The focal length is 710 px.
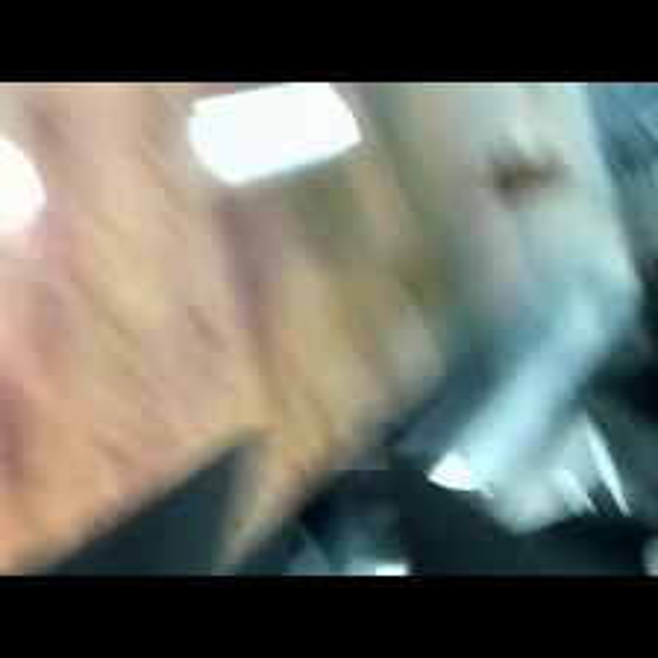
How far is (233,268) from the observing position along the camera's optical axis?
43.6cm

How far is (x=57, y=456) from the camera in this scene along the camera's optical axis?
1.125 ft

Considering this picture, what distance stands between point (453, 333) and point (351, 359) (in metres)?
0.153

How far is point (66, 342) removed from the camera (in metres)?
0.350

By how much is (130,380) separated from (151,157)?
0.415ft

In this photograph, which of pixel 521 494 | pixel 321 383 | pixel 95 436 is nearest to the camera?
pixel 95 436

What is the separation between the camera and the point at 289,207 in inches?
19.02

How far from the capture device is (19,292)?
1.092 ft

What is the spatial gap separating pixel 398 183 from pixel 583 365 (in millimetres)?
403

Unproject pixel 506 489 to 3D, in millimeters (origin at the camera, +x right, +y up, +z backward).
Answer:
(189, -140, -666)

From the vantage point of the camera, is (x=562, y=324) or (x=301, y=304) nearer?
(x=301, y=304)

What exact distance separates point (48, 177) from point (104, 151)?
0.038 m

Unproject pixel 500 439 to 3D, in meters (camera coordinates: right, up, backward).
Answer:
(0.184, -0.094, -0.669)

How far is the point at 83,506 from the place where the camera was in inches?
13.72

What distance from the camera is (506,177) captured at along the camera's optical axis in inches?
30.17

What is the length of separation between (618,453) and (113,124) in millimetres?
761

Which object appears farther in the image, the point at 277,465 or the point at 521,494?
the point at 521,494

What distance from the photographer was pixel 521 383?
0.724 meters

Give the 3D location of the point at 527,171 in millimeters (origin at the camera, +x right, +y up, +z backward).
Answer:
(254, 194, -811)

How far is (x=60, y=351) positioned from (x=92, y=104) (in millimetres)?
133

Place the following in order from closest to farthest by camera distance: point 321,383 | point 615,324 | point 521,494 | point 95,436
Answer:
1. point 95,436
2. point 321,383
3. point 521,494
4. point 615,324

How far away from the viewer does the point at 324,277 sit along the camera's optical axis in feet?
1.653

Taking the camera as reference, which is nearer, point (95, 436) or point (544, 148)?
point (95, 436)
